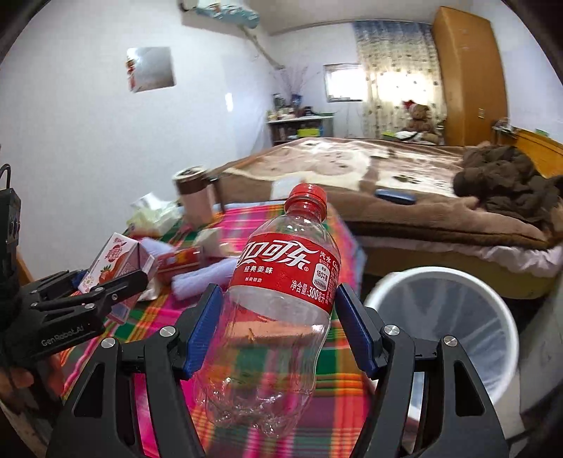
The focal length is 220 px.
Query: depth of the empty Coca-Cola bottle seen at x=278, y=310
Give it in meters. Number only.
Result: 0.090
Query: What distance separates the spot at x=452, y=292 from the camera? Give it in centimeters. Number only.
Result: 25.5
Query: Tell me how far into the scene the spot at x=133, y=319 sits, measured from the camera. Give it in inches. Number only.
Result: 10.6
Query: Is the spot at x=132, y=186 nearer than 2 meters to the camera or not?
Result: yes
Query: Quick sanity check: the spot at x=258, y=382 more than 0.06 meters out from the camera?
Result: yes
